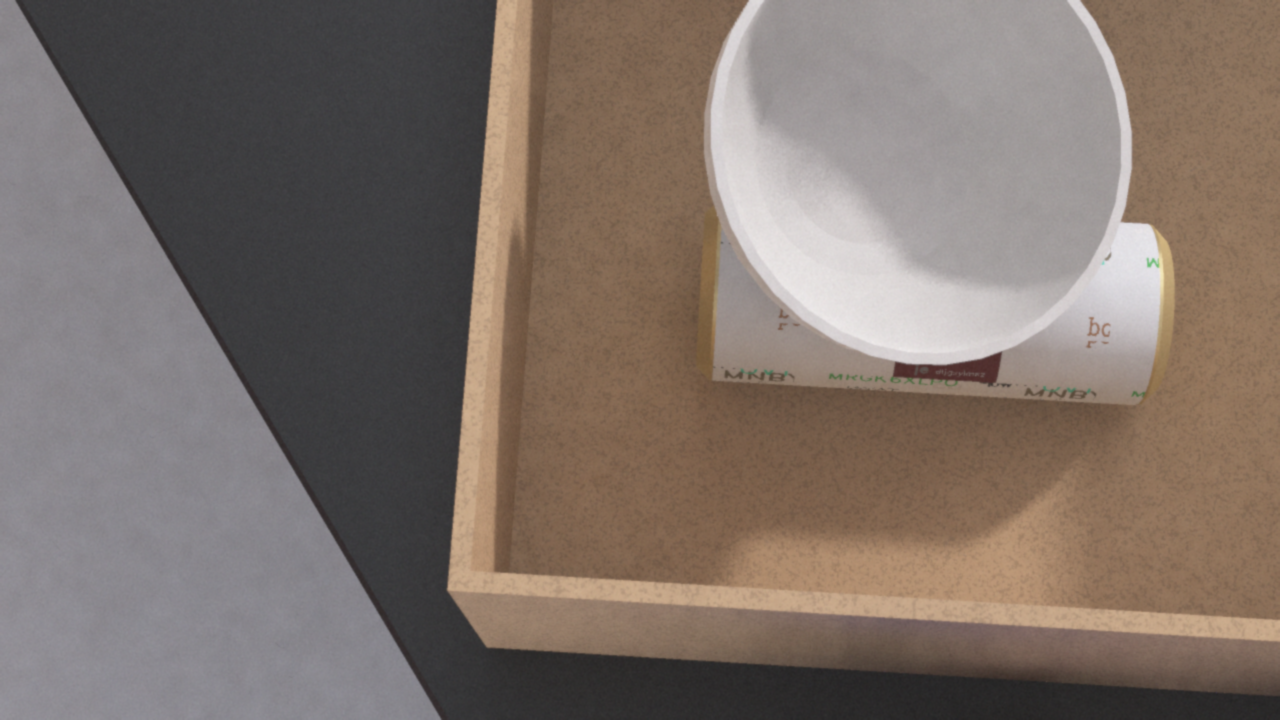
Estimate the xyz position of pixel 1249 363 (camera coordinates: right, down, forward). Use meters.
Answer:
(0.185, 0.001, 0.658)

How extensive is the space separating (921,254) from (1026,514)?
0.092 metres

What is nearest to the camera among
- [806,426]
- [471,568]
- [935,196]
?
[471,568]

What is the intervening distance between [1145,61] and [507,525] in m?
0.249

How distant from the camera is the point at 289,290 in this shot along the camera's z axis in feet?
2.199

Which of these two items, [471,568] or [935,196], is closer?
[471,568]

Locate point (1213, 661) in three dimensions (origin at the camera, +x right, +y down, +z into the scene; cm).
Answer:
(15.0, 7.9, 56.7)

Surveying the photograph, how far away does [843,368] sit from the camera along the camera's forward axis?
2.037 ft

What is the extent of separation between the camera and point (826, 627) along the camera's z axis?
1.803ft

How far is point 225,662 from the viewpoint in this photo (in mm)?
1521

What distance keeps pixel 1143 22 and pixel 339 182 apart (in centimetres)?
25.9

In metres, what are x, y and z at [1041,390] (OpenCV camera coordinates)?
(0.116, 0.009, 0.624)

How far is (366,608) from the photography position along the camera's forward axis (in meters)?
1.529

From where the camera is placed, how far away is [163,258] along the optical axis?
159.4 centimetres

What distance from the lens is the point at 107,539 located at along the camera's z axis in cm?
154.3

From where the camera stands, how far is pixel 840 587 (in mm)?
643

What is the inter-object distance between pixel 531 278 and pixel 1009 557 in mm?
167

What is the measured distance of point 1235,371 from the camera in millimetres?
658

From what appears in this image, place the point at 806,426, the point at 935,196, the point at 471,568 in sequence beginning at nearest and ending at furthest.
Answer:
the point at 471,568, the point at 935,196, the point at 806,426

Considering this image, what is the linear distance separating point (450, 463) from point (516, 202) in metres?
0.098

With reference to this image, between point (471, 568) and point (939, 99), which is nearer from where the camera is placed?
point (471, 568)

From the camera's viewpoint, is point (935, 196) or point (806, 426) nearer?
point (935, 196)

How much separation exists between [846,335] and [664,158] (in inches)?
5.55
